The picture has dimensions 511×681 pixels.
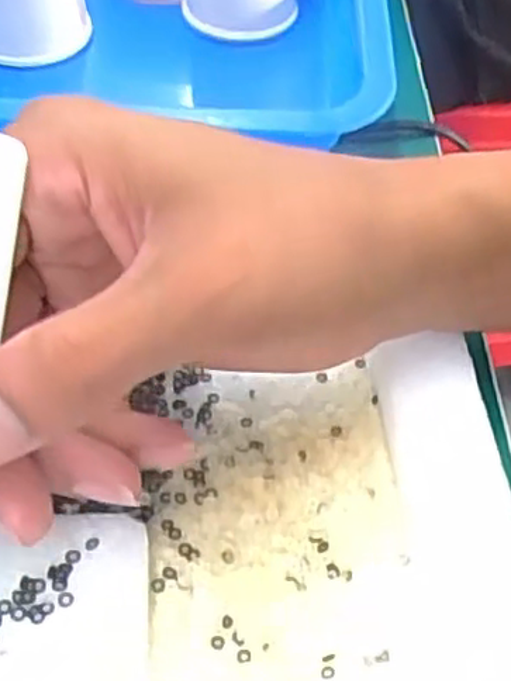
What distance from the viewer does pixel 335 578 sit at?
23.4 centimetres

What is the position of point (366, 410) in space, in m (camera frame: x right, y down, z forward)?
(0.035, 0.022, 0.271)

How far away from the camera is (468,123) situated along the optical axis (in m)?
0.88

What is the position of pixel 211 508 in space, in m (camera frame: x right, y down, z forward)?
(-0.012, 0.047, 0.247)

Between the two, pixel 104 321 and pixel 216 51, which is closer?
pixel 104 321

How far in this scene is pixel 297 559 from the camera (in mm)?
237

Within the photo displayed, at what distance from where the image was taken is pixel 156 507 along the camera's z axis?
249 mm

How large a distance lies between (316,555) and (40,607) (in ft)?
0.24

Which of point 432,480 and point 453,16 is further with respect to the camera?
point 453,16

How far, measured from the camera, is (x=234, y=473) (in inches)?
9.99

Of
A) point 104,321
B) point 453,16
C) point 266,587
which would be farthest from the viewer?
point 453,16

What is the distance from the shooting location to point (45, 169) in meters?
0.20

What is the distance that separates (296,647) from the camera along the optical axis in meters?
0.22

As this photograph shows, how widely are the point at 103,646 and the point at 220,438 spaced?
0.240ft

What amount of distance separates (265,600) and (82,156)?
0.394ft

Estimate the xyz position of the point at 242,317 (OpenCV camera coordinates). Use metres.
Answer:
(-0.003, -0.005, 0.186)

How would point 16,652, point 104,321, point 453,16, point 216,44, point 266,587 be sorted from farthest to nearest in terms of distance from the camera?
1. point 453,16
2. point 216,44
3. point 266,587
4. point 16,652
5. point 104,321

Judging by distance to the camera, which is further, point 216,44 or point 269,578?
point 216,44

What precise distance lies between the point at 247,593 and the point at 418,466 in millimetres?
63

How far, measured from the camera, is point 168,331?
18.0 centimetres

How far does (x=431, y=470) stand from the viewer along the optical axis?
253mm

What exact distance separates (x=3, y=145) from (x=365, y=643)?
0.15 metres

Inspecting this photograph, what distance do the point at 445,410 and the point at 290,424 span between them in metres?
0.05
